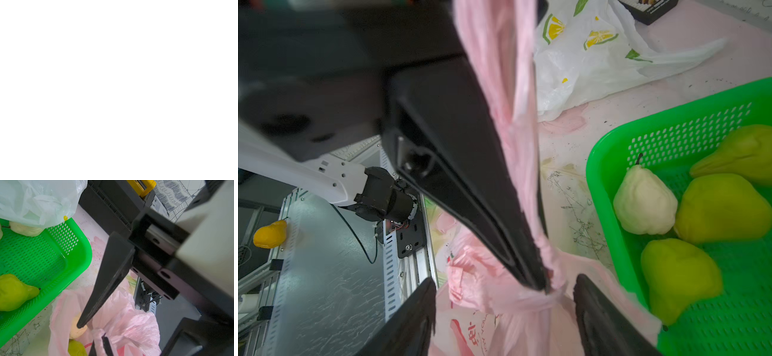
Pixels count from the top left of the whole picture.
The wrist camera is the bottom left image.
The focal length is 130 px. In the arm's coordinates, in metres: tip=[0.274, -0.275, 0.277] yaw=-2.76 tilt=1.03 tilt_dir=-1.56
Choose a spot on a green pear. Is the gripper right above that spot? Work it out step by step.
Green pear: pixel (77, 354)
Going straight down, the gripper lands at: (43, 341)
Offset right in the image ≈ 0.065 m
Offset up in the image ≈ -0.023 m
Image right, in the arm's axes = (cos(yaw), sin(yaw)) = (cos(-2.76), sin(-2.76)) = (-0.928, -0.372)
Image up, in the arm's axes = (-sin(yaw), cos(yaw)) = (0.372, -0.928)
Move = offset right · image right + offset up · image up = 0.065 · (-0.928, -0.372) + (-0.023) · (0.372, -0.928) = (-0.069, -0.003) m
Target = tip + move = (0.274, -0.275) + (-0.069, -0.003) = (0.205, -0.278) m
Length of the move = √((-0.069)² + (-0.003)²) = 0.069 m
Lined up (within 0.02 m)? 0.069 ≥ 0.02, so no
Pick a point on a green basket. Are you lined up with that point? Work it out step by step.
Green basket: pixel (41, 258)
Going straight down, the gripper lands at: (43, 341)
Offset right in the image ≈ -0.047 m
Offset up in the image ≈ 0.198 m
Image right, in the arm's axes = (cos(yaw), sin(yaw)) = (cos(-2.76), sin(-2.76)) = (-0.928, -0.372)
Image up, in the arm's axes = (-sin(yaw), cos(yaw)) = (0.372, -0.928)
Move = offset right · image right + offset up · image up = -0.047 · (-0.928, -0.372) + 0.198 · (0.372, -0.928) = (0.117, -0.166) m
Target = tip + move = (0.274, -0.275) + (0.117, -0.166) = (0.391, -0.441) m
Length of the move = √(0.117² + (-0.166)²) = 0.203 m
Lined up (within 0.02 m)? 0.203 ≥ 0.02, so no
